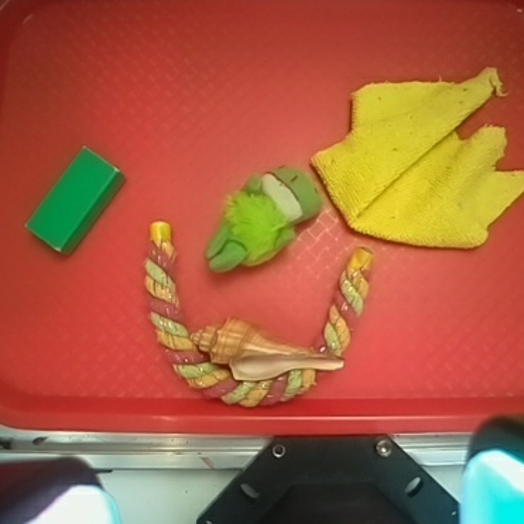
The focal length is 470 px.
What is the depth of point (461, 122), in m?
0.289
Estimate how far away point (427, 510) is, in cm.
24.2
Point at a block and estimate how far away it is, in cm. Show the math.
Pixel: (92, 181)
Edge pixels: (45, 242), (106, 161)
Span in the image = √((106 − 45)² + (242 − 161)²) = 101 px
Actual span ≈ 5.9 cm
Depth = focal length × actual span / span in the image = 470 × 5.9 / 101 = 27.5 cm
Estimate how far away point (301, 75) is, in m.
0.290
